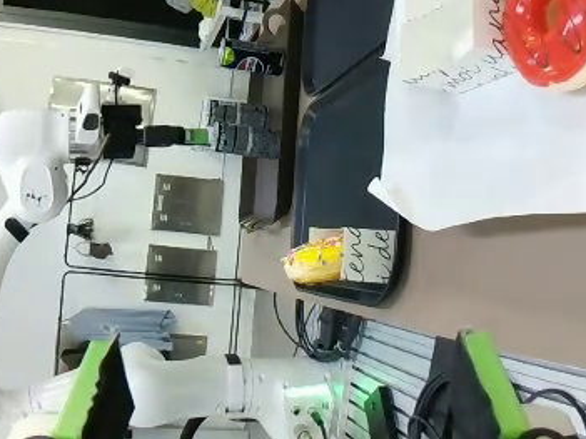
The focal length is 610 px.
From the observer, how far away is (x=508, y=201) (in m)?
0.39

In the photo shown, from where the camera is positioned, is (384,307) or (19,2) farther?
(19,2)

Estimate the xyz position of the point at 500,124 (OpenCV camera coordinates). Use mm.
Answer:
(147, -65, 410)

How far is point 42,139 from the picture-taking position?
2.629 ft

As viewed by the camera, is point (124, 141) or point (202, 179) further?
point (202, 179)

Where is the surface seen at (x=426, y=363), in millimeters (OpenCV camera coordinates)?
(173, 186, 763)

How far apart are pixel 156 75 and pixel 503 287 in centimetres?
253.7

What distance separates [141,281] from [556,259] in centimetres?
261.6

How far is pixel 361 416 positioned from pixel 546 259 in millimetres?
585

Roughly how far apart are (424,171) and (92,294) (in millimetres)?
2569

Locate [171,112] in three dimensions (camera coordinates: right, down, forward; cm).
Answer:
(-56.3, -49.3, 275.0)

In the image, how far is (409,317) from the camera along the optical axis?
0.54 meters

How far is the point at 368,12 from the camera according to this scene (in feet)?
2.10

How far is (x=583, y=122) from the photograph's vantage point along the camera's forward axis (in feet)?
1.06

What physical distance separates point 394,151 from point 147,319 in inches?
99.09

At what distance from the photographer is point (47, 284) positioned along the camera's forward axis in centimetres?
275.1

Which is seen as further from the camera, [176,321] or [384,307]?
[176,321]

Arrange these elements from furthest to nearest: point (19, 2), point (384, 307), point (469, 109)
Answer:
point (19, 2)
point (384, 307)
point (469, 109)

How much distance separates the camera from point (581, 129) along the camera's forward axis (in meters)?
0.33

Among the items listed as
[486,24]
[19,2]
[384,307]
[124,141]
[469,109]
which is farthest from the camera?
[19,2]

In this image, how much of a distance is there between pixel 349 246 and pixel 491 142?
200 millimetres

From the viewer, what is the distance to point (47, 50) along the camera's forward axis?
2642 millimetres

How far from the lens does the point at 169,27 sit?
2.70 meters
